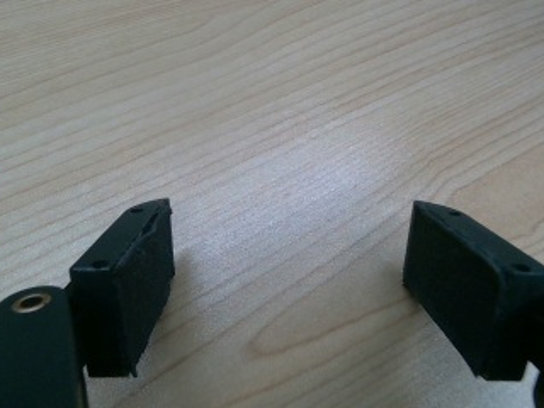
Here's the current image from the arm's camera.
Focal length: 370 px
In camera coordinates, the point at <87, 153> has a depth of 0.123 meters.
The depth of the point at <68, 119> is 0.131 meters.
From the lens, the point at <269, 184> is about 0.120 meters away.
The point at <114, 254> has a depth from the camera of 0.065 meters.
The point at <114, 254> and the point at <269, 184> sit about 0.064 meters from each other.
